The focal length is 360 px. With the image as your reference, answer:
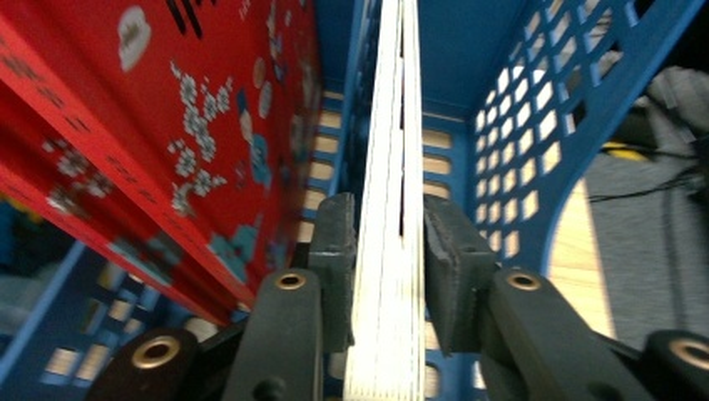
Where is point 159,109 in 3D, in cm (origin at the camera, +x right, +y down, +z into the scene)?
(-4.1, -1.9, 7.7)

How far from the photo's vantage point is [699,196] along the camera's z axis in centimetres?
102.6

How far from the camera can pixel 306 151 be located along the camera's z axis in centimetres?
23.1

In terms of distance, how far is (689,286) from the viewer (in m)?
0.90

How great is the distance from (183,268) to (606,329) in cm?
23.5

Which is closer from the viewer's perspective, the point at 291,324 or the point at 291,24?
the point at 291,324

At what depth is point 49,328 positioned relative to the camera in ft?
0.39

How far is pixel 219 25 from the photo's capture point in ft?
0.33

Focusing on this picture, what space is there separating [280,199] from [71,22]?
0.12m

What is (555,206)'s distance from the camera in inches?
5.17

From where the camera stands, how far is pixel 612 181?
3.419ft

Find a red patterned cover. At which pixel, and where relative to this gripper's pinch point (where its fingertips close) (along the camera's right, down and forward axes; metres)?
[168,126], offset (-0.050, -0.023, -0.032)

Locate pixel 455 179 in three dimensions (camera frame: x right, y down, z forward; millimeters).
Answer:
(72, -15, 254)

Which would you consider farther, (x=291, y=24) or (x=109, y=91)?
(x=291, y=24)

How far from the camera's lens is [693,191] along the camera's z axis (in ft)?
3.42

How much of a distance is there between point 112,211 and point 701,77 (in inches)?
72.29

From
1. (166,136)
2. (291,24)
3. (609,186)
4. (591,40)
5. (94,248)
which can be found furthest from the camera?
(609,186)

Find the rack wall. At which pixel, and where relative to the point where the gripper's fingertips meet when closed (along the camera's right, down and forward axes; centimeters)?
(517,126), offset (7.6, -4.5, 7.4)

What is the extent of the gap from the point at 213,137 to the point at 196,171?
0.01 meters
